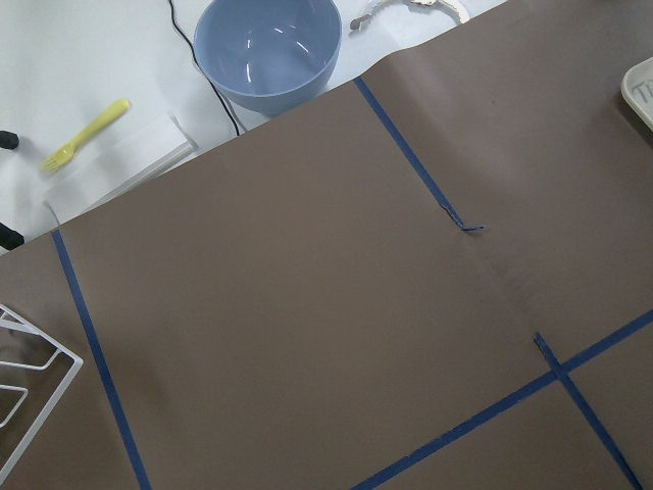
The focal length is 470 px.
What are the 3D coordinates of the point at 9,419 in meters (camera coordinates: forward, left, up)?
(0.479, 0.322, -0.174)

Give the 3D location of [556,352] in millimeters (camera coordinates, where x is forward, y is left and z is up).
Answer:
(460, -223, -102)

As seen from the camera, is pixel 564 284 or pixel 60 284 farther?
pixel 60 284

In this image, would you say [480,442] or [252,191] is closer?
[480,442]

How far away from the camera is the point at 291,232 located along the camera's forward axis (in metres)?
0.522

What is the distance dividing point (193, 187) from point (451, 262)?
30.2 centimetres

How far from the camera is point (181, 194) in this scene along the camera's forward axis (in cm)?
54.7

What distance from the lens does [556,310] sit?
47.3cm

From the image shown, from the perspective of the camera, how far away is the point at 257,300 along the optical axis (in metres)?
0.500

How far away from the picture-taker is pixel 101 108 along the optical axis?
70.5 cm

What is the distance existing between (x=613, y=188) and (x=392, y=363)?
305 millimetres

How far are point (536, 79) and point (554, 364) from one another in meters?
0.331

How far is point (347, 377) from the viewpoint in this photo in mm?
468

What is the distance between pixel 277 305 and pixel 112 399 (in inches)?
7.45

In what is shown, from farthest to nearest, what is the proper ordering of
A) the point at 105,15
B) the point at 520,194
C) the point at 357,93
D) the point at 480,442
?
the point at 105,15 → the point at 357,93 → the point at 520,194 → the point at 480,442

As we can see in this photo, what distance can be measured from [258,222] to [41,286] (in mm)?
251

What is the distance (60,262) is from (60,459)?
206mm

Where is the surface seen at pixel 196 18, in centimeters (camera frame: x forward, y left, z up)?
(74.5, 20.5, 36.0)

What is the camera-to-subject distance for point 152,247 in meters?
0.529

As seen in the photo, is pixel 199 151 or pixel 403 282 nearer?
pixel 403 282

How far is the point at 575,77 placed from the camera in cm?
55.8

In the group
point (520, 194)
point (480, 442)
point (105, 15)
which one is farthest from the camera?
point (105, 15)

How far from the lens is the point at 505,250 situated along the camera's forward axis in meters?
0.497
